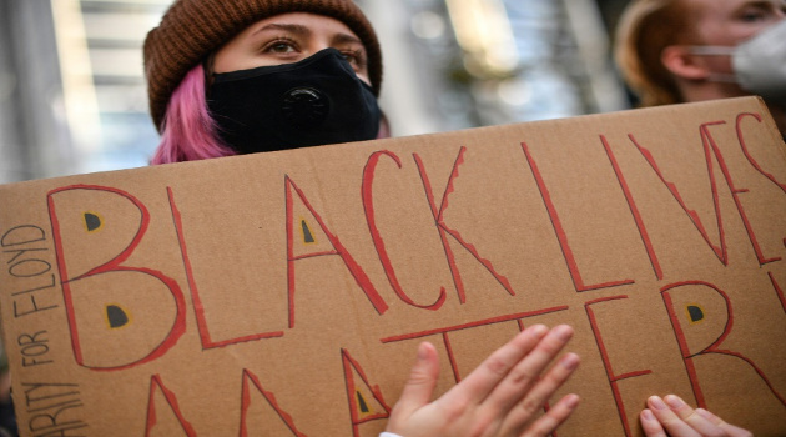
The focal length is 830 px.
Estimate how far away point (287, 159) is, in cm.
63.5
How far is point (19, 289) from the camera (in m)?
0.579
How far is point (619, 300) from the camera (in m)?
0.624
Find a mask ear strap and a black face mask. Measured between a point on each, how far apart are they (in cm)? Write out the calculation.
Mask ear strap: at (710, 50), depth ≈ 89.7 cm
Black face mask: at (293, 105), depth ≈ 71.8 cm
Offset across the image ≈ 43.7 cm
Depth offset = 89.7 - 71.8 = 17.9 cm
Total distance = √(offset across the image² + depth offset²) = √(43.7² + 17.9²) = 47.2 cm
